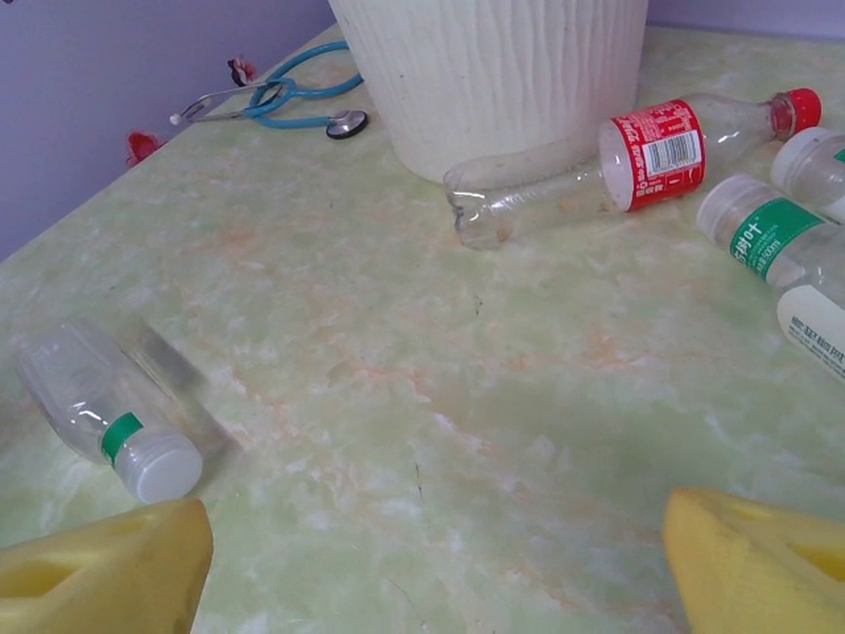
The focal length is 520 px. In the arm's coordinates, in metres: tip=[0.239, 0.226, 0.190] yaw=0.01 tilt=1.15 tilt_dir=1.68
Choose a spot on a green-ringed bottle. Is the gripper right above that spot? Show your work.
Green-ringed bottle: at (112, 410)
Where the gripper would land: below the image
Error right in the image: about -0.228 m
Error up in the image: about 0.128 m
Image right, in the arm's axes = (cos(yaw), sin(yaw)) = (cos(0.01), sin(0.01)) = (1.000, 0.010)
Image up, in the arm's axes = (-sin(yaw), cos(yaw)) = (-0.010, 1.000)
Move = error right * image right + error up * image up = -0.228 * (1.000, 0.010) + 0.128 * (-0.010, 1.000) = (-0.229, 0.126) m
Target = tip + move = (0.239, 0.226) + (-0.229, 0.126) = (0.010, 0.352) m
Distance to move = sqrt((-0.229)^2 + 0.126^2) = 0.261 m
Lined up (within 0.02 m)? 0.261 >= 0.02, so no
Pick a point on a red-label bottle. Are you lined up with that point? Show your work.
Red-label bottle: at (634, 159)
Where the gripper would land: below the image
Error right in the image: about 0.106 m
Error up in the image: about 0.249 m
Image right, in the arm's axes = (cos(yaw), sin(yaw)) = (cos(0.01), sin(0.01)) = (1.000, 0.010)
Image up, in the arm's axes = (-sin(yaw), cos(yaw)) = (-0.010, 1.000)
Move = error right * image right + error up * image up = 0.106 * (1.000, 0.010) + 0.249 * (-0.010, 1.000) = (0.104, 0.250) m
Target = tip + move = (0.239, 0.226) + (0.104, 0.250) = (0.343, 0.476) m
Distance to move = sqrt(0.104^2 + 0.250^2) = 0.271 m
Lined up (within 0.02 m)? 0.271 >= 0.02, so no
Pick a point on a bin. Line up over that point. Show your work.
Bin: at (489, 81)
Where the gripper would land: below the image
Error right in the image: about 0.027 m
Error up in the image: about 0.305 m
Image right, in the arm's axes = (cos(yaw), sin(yaw)) = (cos(0.01), sin(0.01)) = (1.000, 0.010)
Image up, in the arm's axes = (-sin(yaw), cos(yaw)) = (-0.010, 1.000)
Move = error right * image right + error up * image up = 0.027 * (1.000, 0.010) + 0.305 * (-0.010, 1.000) = (0.024, 0.305) m
Target = tip + move = (0.239, 0.226) + (0.024, 0.305) = (0.263, 0.531) m
Distance to move = sqrt(0.024^2 + 0.305^2) = 0.306 m
Lined up before the move (within 0.02 m)? 0.306 >= 0.02, so no
